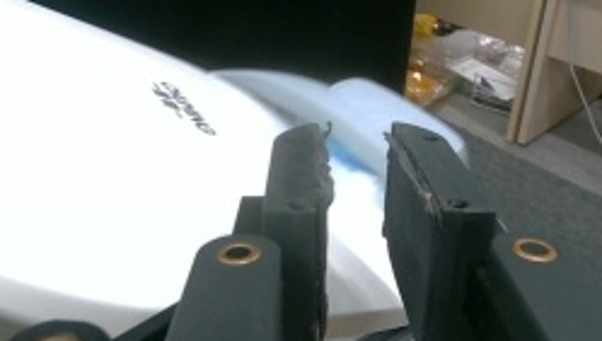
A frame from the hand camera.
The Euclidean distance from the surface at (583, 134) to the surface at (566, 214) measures 0.43 m.
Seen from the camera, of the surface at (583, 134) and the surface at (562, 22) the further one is the surface at (583, 134).
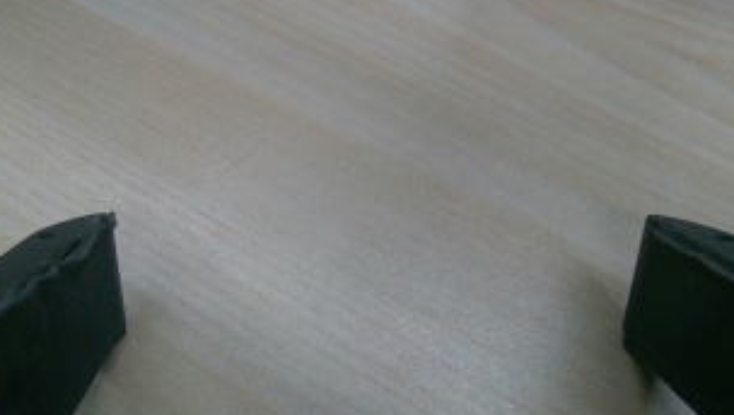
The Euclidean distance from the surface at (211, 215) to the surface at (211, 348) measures 0.03 m.
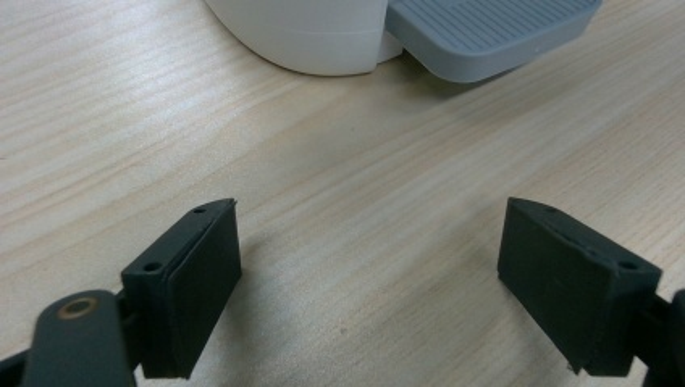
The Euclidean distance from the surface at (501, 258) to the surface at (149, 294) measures 0.09 m.
